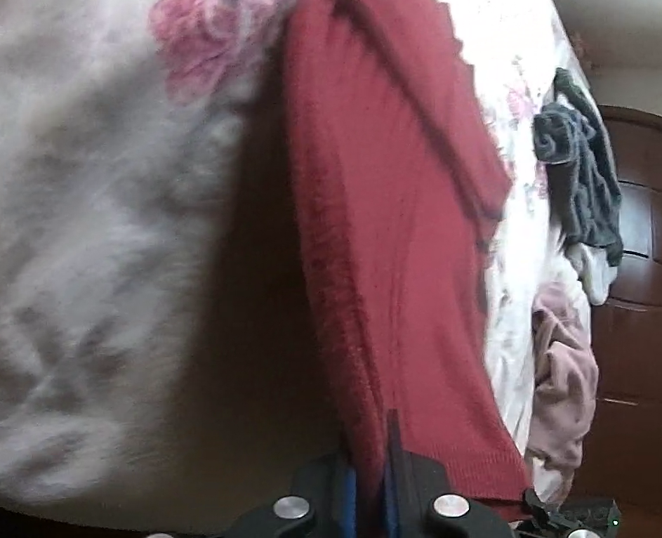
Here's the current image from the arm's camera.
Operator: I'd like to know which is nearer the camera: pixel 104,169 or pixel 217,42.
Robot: Pixel 104,169
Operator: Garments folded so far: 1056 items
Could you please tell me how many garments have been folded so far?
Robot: So far, 1056 items have been folded.
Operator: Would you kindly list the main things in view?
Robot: Red garment, floral bedding, grey and pink clothes, dark wooden panel, grippers
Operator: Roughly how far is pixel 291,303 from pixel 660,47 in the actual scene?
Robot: 2443 millimeters
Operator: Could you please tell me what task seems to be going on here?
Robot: Folding clothes on a bed
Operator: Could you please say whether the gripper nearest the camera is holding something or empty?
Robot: The gripper is closed on the edge of the red garment.
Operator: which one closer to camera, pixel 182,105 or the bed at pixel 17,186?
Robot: The bed at pixel 17,186
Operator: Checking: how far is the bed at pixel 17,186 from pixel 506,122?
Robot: 754 millimeters
